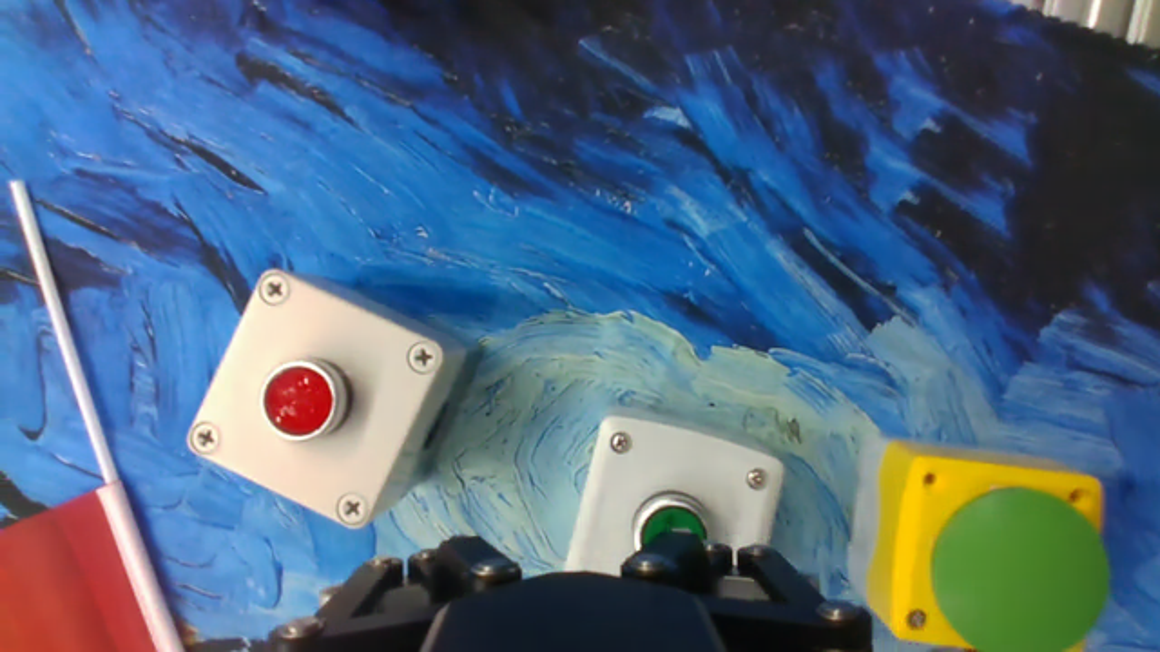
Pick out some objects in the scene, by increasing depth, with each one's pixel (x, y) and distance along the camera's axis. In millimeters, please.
1. yellow box with green button: [985, 551], 285 mm
2. white box with red button: [323, 397], 286 mm
3. red flag: [66, 585], 380 mm

